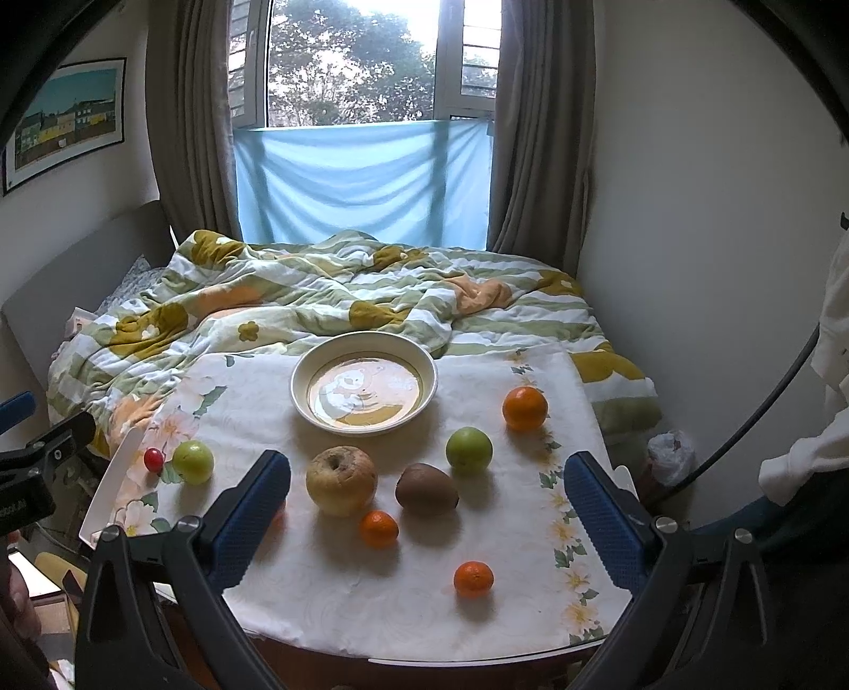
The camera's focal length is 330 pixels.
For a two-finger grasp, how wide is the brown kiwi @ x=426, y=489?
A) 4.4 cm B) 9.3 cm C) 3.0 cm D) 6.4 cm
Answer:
D)
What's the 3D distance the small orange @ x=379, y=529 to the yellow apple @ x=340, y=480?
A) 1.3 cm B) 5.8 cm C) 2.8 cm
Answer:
B)
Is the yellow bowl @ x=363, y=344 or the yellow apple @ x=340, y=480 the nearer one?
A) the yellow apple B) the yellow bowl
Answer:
A)
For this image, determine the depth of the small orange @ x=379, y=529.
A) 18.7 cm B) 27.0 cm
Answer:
B)
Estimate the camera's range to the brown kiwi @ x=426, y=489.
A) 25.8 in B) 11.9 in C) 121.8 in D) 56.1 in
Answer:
B)
